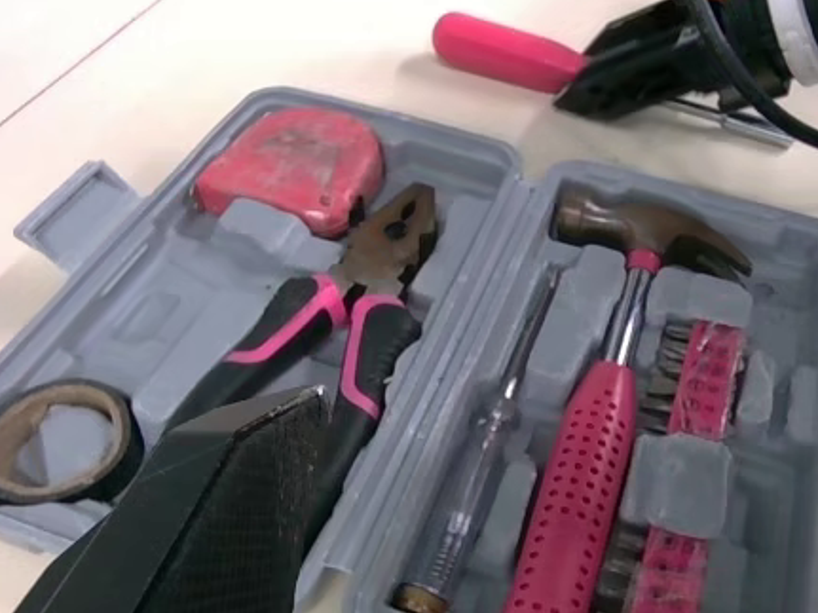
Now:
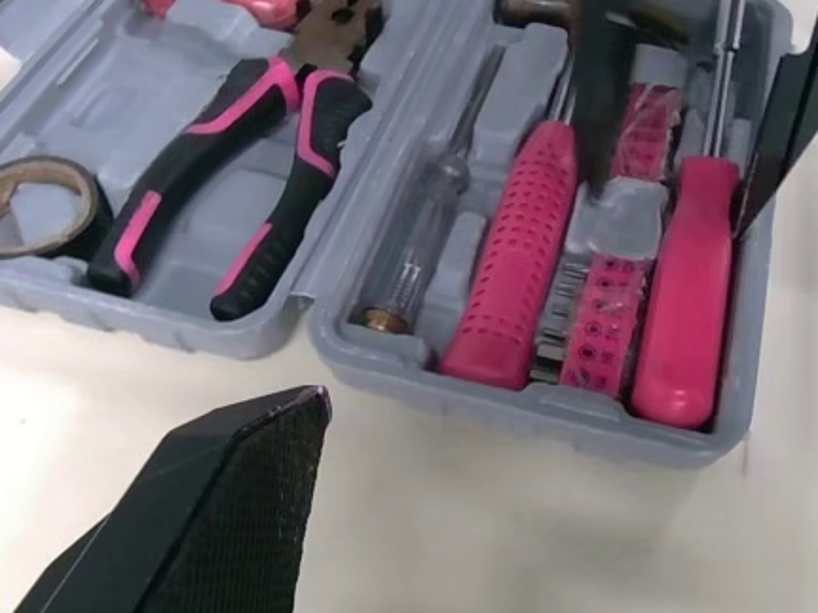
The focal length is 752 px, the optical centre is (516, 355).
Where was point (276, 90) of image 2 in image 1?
[323, 314]
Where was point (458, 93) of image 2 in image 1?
[511, 325]
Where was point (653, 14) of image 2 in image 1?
[715, 238]
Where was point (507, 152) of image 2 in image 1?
[560, 394]
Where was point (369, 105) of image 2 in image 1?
[418, 334]
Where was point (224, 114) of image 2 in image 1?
[268, 342]
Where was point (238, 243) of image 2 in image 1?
hidden
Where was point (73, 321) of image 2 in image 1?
hidden
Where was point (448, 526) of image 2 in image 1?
out of view
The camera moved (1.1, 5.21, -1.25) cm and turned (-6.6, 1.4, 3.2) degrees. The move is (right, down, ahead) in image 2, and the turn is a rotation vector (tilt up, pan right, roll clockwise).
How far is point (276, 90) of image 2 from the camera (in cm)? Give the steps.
Same point in image 1: (323, 314)
Lens distortion: small
Without the rotation = (323, 314) rotated by (6.6, -1.4, -3.2) degrees = (296, 237)
Disparity in y = 237 − 90 = 147 px
Pixels from centre = 237 − 355 = -118 px
Depth = (focal length × move down − pixels from centre × move ahead) / disparity = (752 × 5.21 − (-118) × (-1.25)) / 147 = (3917.92 − 147.5) / 147 = 3770.42 / 147 = 25.6 cm
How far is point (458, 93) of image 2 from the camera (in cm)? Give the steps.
Same point in image 1: (511, 325)
Lens distortion: small
Without the rotation = (511, 325) rotated by (6.6, -1.4, -3.2) degrees = (488, 238)
Disparity in y = 238 − 93 = 145 px
Pixels from centre = 238 − 355 = -117 px
Depth = (focal length × move down − pixels from centre × move ahead) / disparity = (752 × 5.21 − (-117) × (-1.25)) / 145 = (3917.92 − 146.25) / 145 = 3771.67 / 145 = 26.0 cm
